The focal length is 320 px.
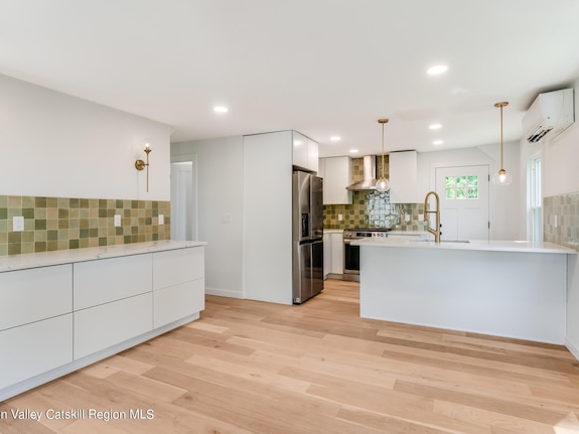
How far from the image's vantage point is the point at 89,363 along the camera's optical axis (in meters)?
2.59

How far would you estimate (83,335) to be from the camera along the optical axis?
247cm

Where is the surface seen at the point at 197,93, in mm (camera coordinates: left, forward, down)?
(828, 2919, -1119)

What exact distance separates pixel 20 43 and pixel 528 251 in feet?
13.5

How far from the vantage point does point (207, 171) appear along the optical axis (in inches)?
192

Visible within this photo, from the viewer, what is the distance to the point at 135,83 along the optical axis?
2.67 metres

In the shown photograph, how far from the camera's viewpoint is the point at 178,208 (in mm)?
5717

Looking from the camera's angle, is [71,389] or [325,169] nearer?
[71,389]

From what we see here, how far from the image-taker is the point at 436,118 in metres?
3.76

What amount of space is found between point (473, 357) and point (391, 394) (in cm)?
103

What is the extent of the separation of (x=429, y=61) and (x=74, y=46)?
241 centimetres

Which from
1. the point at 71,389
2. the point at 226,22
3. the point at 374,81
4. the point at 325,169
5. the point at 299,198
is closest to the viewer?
the point at 226,22

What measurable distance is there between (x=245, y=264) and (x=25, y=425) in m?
2.96

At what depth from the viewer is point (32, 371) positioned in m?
2.17

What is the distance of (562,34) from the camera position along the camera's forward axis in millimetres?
1984

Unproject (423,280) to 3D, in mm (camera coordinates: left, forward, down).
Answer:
(-1450, 3530, 687)

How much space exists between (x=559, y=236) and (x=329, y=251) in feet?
11.6

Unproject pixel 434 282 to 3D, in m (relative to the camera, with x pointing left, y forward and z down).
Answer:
(-1.55, 3.48, 0.70)

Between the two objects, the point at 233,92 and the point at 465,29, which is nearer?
the point at 465,29

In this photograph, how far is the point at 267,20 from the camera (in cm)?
182

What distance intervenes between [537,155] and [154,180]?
471 centimetres

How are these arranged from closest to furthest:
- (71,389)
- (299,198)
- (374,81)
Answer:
(71,389) → (374,81) → (299,198)

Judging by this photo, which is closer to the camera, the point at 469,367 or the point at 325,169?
the point at 469,367
